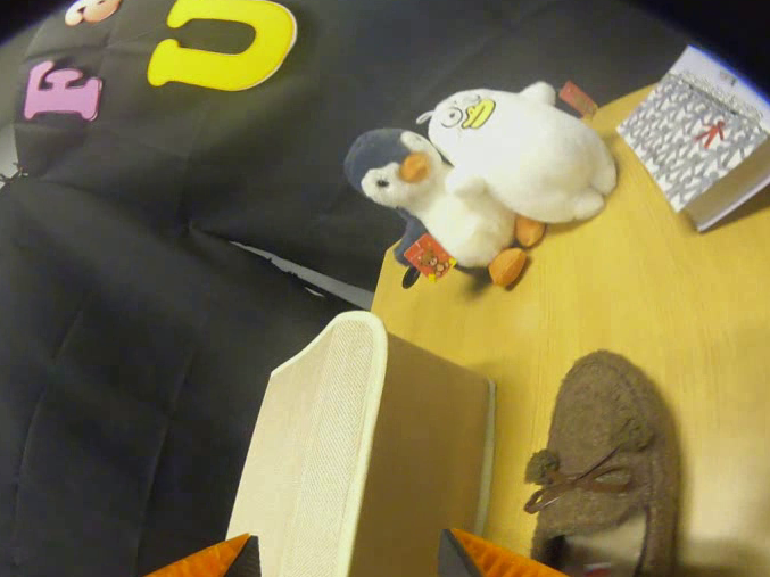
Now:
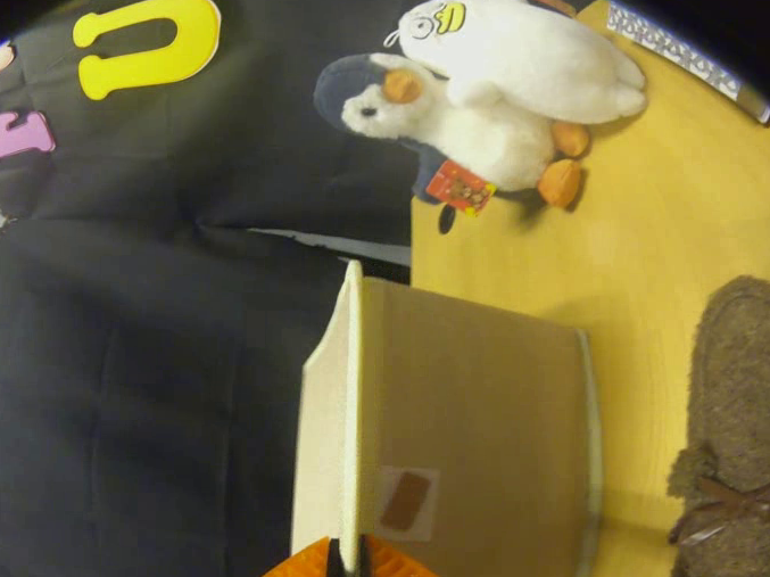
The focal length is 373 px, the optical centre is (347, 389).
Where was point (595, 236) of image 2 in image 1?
[521, 312]
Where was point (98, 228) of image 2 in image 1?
[99, 205]
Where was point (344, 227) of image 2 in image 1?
[317, 261]
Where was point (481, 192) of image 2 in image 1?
[444, 264]
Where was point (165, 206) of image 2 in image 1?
[167, 202]
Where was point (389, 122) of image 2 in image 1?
[394, 195]
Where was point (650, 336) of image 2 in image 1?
[540, 390]
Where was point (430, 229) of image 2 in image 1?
[394, 283]
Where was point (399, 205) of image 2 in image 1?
[371, 254]
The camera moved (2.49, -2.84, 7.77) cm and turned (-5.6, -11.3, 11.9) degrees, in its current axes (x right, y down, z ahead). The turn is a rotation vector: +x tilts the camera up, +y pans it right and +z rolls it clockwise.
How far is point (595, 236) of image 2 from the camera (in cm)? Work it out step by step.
Match in image 1: (521, 312)
Lens distortion: too large to triangulate
Depth ≈ 21.5 cm
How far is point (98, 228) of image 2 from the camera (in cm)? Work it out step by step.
Match in image 1: (99, 205)
Lens distortion: too large to triangulate
Depth ≈ 82.8 cm
